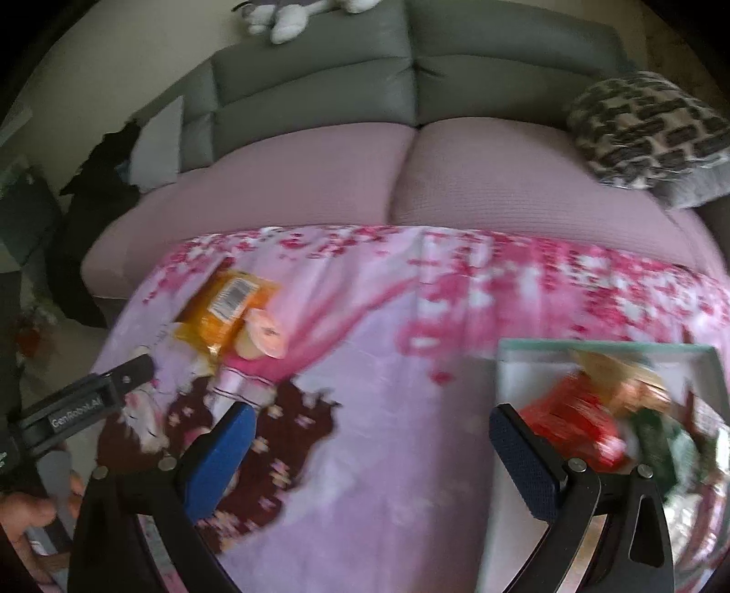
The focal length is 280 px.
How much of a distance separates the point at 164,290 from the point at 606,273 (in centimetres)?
57.9

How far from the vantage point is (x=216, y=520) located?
16.2 centimetres

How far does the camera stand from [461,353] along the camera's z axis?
21.4 centimetres

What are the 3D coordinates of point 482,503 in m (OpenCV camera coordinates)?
(0.074, 0.120, 0.147)

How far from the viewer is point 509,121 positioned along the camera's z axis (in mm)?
538

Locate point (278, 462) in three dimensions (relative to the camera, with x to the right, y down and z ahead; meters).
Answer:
(-0.070, 0.107, 0.188)

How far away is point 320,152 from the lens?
549 millimetres

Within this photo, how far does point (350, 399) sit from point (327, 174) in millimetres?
434

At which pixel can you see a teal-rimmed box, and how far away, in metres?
[592,348], 0.166 metres

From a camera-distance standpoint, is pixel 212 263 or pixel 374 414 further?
pixel 212 263

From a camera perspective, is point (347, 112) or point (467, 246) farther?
point (347, 112)

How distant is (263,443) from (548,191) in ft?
1.539

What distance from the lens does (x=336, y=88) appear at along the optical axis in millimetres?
633

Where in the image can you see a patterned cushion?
[643, 132]

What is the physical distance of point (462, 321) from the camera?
0.753ft

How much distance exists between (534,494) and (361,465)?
13.6 centimetres

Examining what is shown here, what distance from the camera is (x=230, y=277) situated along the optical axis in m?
0.245

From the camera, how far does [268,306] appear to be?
27.6 cm

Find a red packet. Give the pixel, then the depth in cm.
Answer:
(575, 424), 12.5 cm

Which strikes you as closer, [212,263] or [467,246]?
[467,246]
